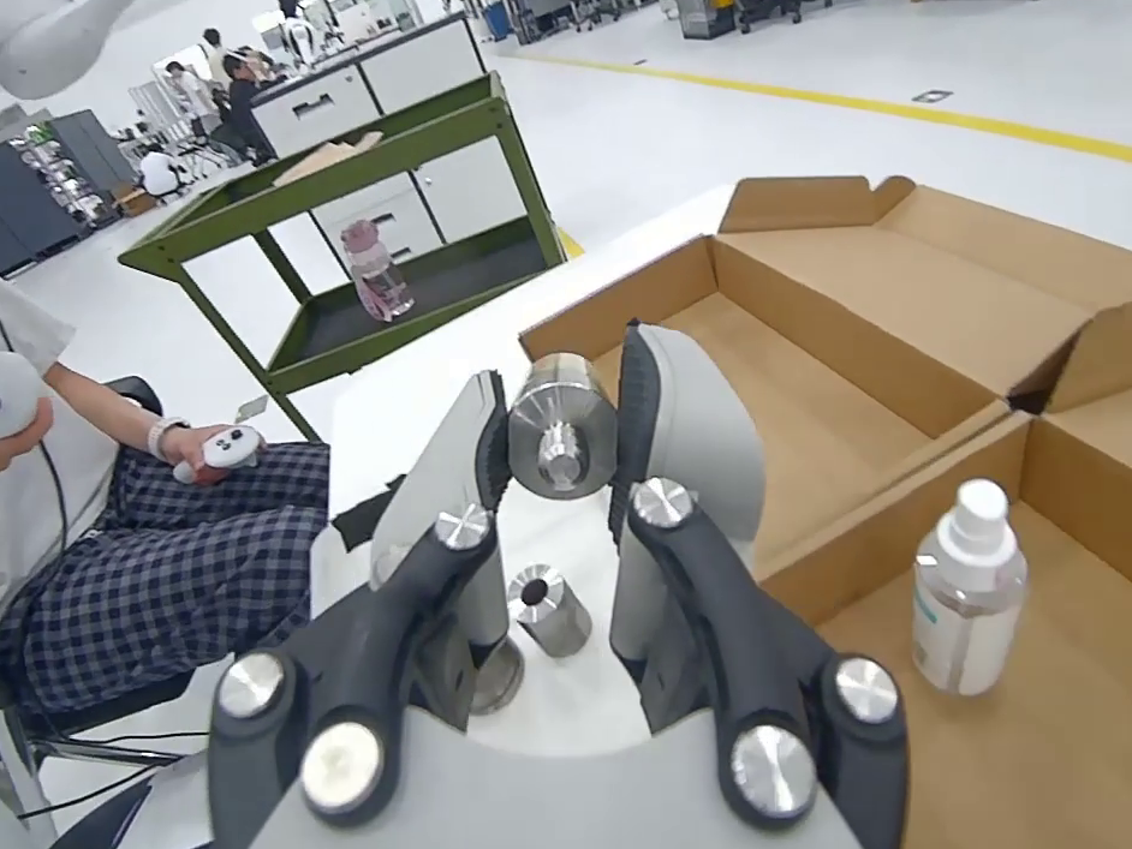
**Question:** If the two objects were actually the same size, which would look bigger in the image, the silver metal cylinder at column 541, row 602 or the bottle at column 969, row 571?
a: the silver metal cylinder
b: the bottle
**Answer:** b

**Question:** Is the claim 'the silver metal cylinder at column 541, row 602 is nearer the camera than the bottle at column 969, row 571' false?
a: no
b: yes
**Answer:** b

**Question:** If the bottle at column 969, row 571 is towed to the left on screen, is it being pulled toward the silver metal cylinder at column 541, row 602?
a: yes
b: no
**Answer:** a

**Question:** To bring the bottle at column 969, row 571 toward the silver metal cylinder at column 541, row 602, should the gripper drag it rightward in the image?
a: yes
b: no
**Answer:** b

